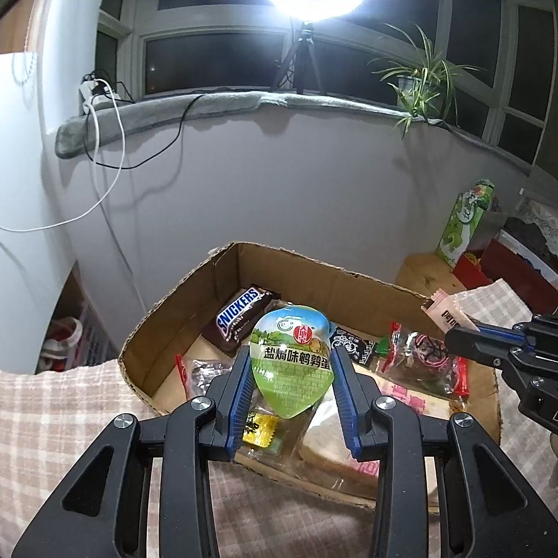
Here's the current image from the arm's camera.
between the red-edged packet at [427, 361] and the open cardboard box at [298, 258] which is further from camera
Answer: The open cardboard box
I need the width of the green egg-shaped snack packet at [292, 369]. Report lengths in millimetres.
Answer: 34 mm
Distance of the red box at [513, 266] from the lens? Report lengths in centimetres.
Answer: 57.3 cm
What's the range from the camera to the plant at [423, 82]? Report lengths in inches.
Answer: 15.9 in
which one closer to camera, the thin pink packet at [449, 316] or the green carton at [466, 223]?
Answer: The thin pink packet
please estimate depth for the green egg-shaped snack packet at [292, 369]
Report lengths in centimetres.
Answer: 10.6 cm
